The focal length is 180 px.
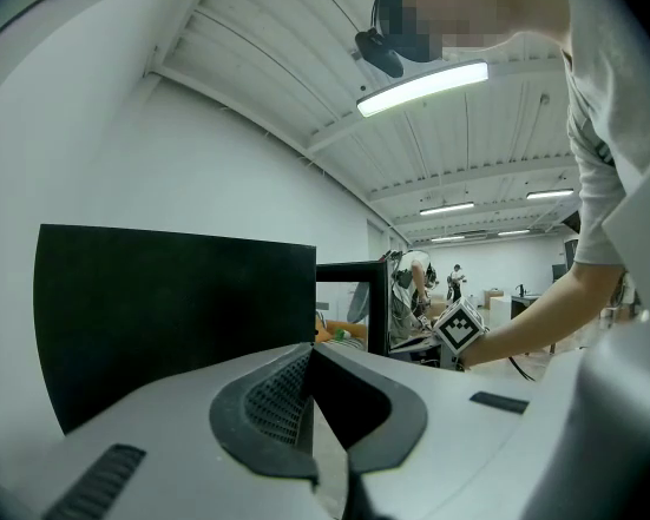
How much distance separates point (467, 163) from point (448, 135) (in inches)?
34.92

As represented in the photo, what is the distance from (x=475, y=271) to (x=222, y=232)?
5917 mm

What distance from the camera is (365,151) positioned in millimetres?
2358

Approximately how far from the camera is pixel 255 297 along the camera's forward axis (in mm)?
177

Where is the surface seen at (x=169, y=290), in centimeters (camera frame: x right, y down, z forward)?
(-14.6, 3.0, 13.2)

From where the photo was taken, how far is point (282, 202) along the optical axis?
1.97 metres

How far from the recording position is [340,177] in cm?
273.6

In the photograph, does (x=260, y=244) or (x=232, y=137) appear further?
(x=232, y=137)

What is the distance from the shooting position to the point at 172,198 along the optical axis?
3.436 ft

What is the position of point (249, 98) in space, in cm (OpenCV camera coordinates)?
(-76.5, -170.4, 136.9)

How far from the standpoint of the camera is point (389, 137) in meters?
2.06

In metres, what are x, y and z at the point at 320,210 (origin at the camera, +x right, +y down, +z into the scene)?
(-0.064, -0.724, 2.535)

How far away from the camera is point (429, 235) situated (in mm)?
4728

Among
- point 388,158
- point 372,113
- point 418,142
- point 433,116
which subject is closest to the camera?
point 372,113

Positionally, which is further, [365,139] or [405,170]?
[405,170]

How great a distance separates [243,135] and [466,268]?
19.370 feet

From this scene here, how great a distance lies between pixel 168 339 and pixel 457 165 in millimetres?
3769

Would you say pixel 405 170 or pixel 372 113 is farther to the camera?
pixel 405 170

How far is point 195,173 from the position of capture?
3.878 ft

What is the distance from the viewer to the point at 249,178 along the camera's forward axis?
63.74 inches

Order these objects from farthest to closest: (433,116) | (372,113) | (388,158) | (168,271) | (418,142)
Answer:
1. (388,158)
2. (418,142)
3. (433,116)
4. (372,113)
5. (168,271)

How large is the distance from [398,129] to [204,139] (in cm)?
222.8

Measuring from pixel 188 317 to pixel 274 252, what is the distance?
0.11m
